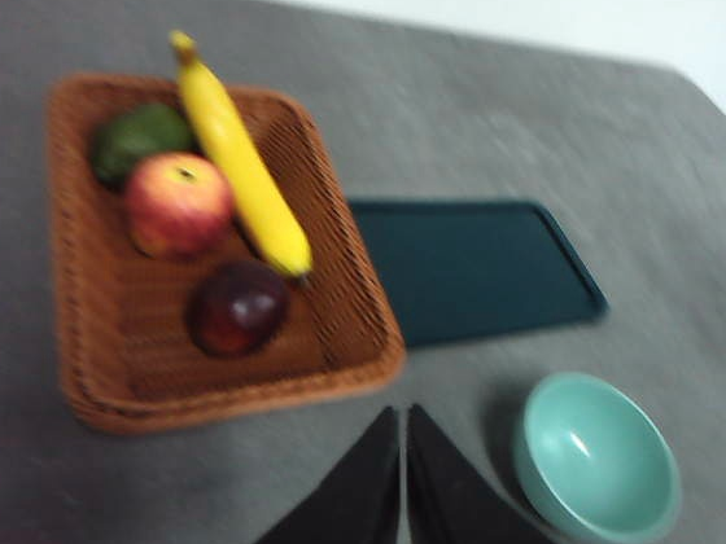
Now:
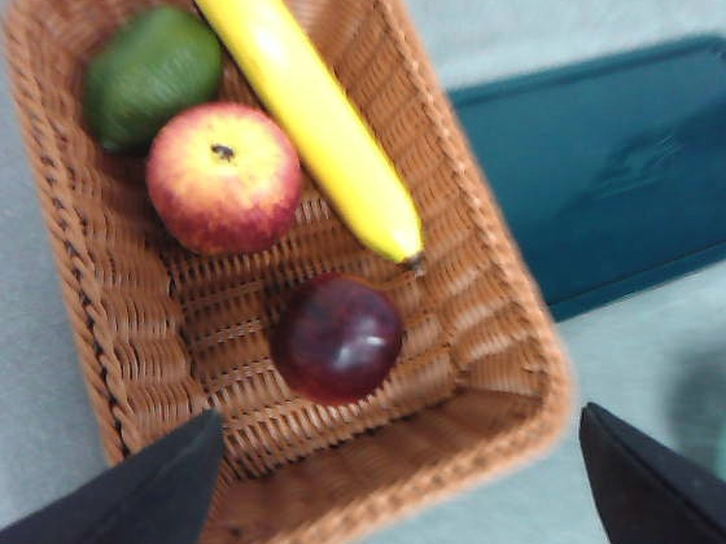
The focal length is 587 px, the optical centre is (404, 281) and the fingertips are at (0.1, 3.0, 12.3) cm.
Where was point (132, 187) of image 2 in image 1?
[109, 209]
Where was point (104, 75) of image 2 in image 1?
[110, 132]
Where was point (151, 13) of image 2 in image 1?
[149, 106]
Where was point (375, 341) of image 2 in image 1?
[263, 300]
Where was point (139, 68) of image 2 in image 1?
[135, 129]
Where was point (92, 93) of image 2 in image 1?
[98, 142]
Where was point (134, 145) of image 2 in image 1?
[118, 177]
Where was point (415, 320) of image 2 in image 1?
[300, 327]
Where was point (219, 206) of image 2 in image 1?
[174, 204]
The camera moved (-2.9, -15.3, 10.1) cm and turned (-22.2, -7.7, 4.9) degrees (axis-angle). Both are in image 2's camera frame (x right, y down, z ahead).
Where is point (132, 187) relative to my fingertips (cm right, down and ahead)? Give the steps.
Same point in image 1: (109, 209)
Lens distortion: small
Without the rotation = (109, 209) rotated by (22.2, 7.7, -4.9) degrees = (158, -8)
Parallax in y = -8 - 187 = -195 px
Pixels from centre = -8 - 281 = -289 px
Depth = (focal length * move down - pixels from centre * move ahead) / parallax = (587 * (-15.3) - (-289) * 10.1) / (-195) = (-8981.1 - (-2918.9)) / (-195) = -6062.2 / (-195) = 31.1 cm
Right of the camera = (x - centre x) * depth / focal length = (132 - 404) * 31.1 / 587 = -14.4 cm
Down from the camera = (y - centre y) * depth / focal length = (187 - 281) * 31.1 / 587 = -5.0 cm
From the fingertips = (right, down, depth) - fingertips = (-14.4, -5.0, 31.1) - (0.1, 3.0, 12.3) = (-14.5, -8.0, 18.8) cm
Between the fingers? no
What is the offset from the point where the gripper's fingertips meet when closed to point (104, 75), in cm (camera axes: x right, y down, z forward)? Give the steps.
Same point in image 1: (110, 132)
Lens distortion: small
Without the rotation = (110, 132) rotated by (22.2, 7.7, -4.9) degrees = (137, -103)
Parallax in y = -103 - 75 = -178 px
Pixels from centre = -103 - 281 = -384 px
Depth = (focal length * move down - pixels from centre * move ahead) / parallax = (587 * (-15.3) - (-384) * 10.1) / (-178) = (-8981.1 - (-3878.4)) / (-178) = -5102.7 / (-178) = 28.7 cm
Right of the camera ≈ -14.5 cm
Down from the camera ≈ -10.0 cm
From the fingertips = (right, down, depth) - fingertips = (-14.5, -10.0, 28.7) - (0.1, 3.0, 12.3) = (-14.6, -13.0, 16.4) cm
Between the fingers? no
